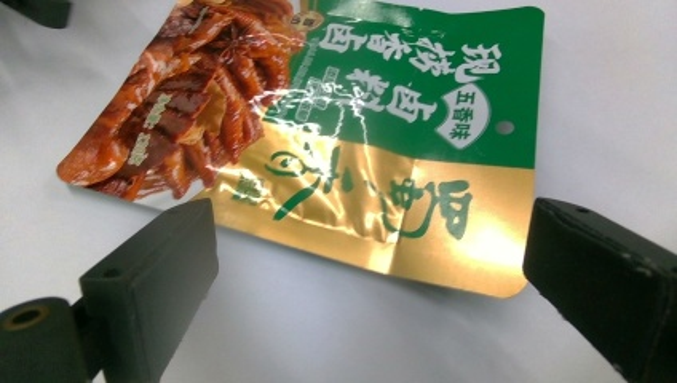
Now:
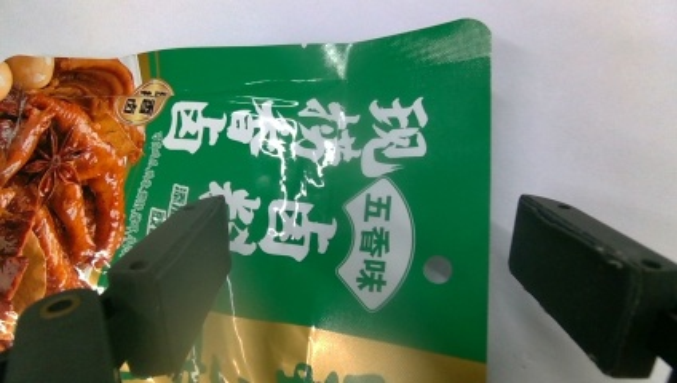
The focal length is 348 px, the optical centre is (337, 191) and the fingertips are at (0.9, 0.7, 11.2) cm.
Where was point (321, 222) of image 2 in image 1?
[426, 103]
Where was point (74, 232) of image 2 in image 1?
[248, 84]
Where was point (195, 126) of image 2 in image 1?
[344, 38]
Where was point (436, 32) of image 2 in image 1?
[510, 12]
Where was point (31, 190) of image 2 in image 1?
[213, 57]
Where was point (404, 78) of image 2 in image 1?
[486, 34]
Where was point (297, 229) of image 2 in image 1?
[410, 105]
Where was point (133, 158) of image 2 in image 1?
[295, 49]
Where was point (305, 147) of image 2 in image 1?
[418, 62]
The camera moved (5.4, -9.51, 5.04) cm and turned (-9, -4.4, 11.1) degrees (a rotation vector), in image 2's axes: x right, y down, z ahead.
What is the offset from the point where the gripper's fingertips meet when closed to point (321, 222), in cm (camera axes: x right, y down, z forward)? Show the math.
Match in image 1: (426, 103)
Lens distortion: small
With the camera's turn undone = (426, 103) rotated by (9, 4.4, -11.1) degrees = (435, 20)
Parallax in y = 20 - 222 = -202 px
Pixels from centre = 20 - 191 = -171 px
Depth = (focal length * move down - pixels from centre * move ahead) / parallax = (348 * (-9.51) - (-171) * 5.04) / (-202) = (-3309.48 - (-861.84)) / (-202) = -2447.64 / (-202) = 12.1 cm
Right of the camera = (x - centre x) * depth / focal length = (321 - 337) * 12.1 / 348 = -0.6 cm
Down from the camera = (y - centre y) * depth / focal length = (222 - 191) * 12.1 / 348 = 1.1 cm
Offset = (right, down, depth) - fingertips = (-0.6, 1.1, 12.1) - (0.9, 0.7, 11.2) = (-1.5, 0.4, 0.9) cm
Between the fingers? maybe
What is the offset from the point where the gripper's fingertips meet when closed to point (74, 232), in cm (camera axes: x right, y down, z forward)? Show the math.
Match in image 1: (248, 84)
Lens distortion: small
With the camera's turn undone = (248, 84) rotated by (9, 4.4, -11.1) degrees = (247, 42)
Parallax in y = 42 - 232 = -190 px
Pixels from centre = 42 - 191 = -149 px
Depth = (focal length * move down - pixels from centre * move ahead) / parallax = (348 * (-9.51) - (-149) * 5.04) / (-190) = (-3309.48 - (-750.96)) / (-190) = -2558.52 / (-190) = 13.5 cm
Right of the camera = (x - centre x) * depth / focal length = (74 - 337) * 13.5 / 348 = -10.2 cm
Down from the camera = (y - centre y) * depth / focal length = (232 - 191) * 13.5 / 348 = 1.6 cm
Offset = (right, down, depth) - fingertips = (-10.2, 1.6, 13.5) - (0.9, 0.7, 11.2) = (-11.1, 0.9, 2.3) cm
Between the fingers? no
